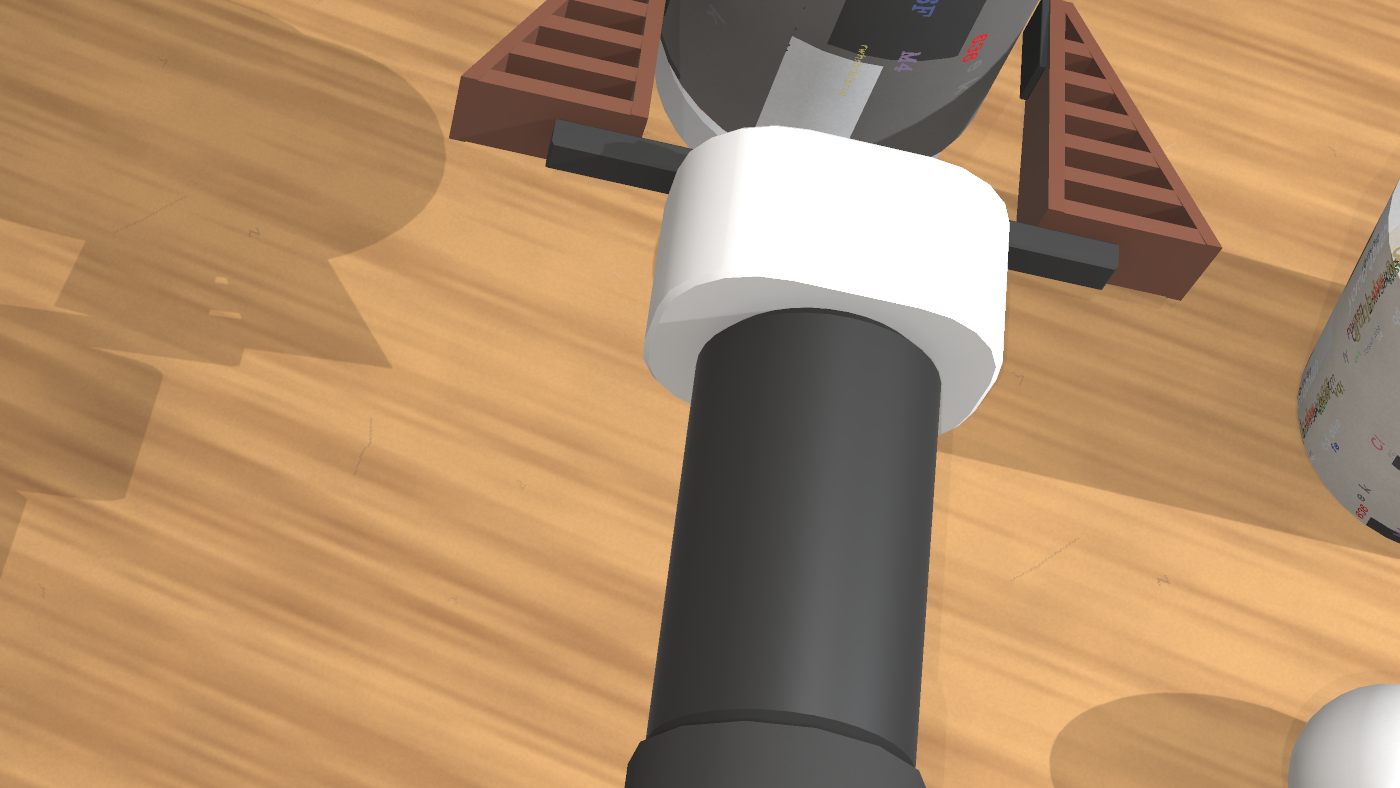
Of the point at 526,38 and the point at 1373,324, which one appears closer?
the point at 526,38

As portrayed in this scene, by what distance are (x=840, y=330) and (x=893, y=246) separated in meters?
0.018

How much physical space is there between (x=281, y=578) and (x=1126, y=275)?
0.700 feet

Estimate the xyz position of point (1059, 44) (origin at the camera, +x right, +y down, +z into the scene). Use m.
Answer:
(0.071, -0.069, 0.429)

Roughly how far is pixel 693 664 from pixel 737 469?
35 mm

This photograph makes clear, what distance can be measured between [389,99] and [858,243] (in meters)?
0.240

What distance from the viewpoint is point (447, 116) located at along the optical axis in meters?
0.575

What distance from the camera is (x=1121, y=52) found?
0.587 m

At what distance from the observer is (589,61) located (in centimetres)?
39.9

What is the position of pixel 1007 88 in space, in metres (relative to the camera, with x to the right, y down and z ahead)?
(0.083, -0.082, 0.581)

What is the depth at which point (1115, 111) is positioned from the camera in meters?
0.426

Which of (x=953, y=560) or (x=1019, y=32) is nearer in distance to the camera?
(x=1019, y=32)

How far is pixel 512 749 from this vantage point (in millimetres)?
490

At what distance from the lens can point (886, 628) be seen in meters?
0.345

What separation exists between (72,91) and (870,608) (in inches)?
12.85

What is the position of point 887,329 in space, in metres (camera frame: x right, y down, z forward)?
(0.032, -0.011, 0.370)

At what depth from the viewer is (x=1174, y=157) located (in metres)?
0.570

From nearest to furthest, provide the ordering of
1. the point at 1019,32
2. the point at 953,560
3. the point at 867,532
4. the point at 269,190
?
the point at 867,532 < the point at 1019,32 < the point at 953,560 < the point at 269,190

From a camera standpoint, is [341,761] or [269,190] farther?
[269,190]

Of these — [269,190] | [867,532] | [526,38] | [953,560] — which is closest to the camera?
[867,532]

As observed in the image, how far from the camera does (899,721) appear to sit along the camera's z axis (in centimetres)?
34.1

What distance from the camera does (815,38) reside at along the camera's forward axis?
41.1cm

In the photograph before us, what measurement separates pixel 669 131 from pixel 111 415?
6.36 inches
